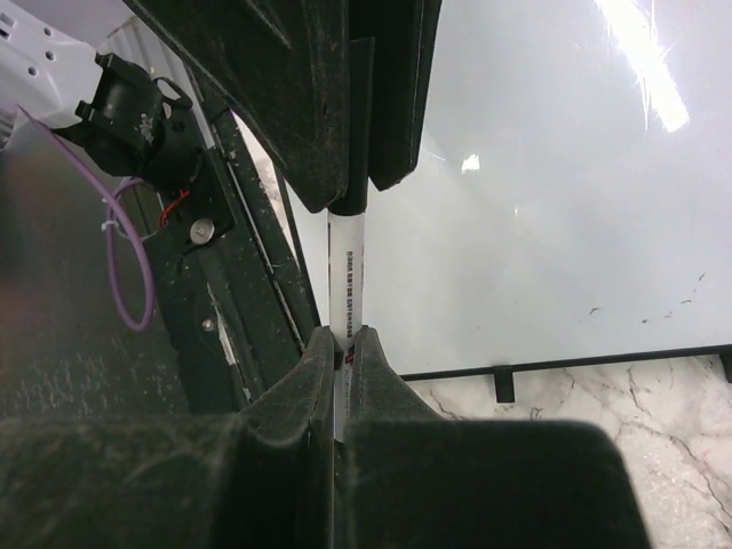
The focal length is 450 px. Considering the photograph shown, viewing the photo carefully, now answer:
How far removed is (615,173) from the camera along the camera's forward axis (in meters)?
0.27

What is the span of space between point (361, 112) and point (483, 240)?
0.706 feet

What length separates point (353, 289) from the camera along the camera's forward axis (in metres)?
0.13

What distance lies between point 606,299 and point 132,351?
446 millimetres

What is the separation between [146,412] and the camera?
1.452 feet

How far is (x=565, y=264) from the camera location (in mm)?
293

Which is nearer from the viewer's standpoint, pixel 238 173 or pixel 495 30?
pixel 495 30

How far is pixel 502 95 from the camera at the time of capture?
0.28 meters

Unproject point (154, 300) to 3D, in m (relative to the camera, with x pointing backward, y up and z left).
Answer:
(-0.475, -0.025, 0.228)

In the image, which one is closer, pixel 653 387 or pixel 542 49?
pixel 542 49

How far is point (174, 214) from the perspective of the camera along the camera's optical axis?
0.49 m

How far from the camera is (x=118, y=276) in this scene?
50.0 cm

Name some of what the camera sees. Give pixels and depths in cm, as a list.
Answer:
- marker (345, 270): 12.5 cm

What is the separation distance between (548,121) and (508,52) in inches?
1.91

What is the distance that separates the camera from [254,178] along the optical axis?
48.6 centimetres

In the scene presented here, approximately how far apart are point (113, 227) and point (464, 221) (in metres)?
0.42

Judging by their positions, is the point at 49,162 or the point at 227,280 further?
the point at 49,162

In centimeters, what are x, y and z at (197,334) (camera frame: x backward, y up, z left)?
(-44.7, -5.7, 17.1)
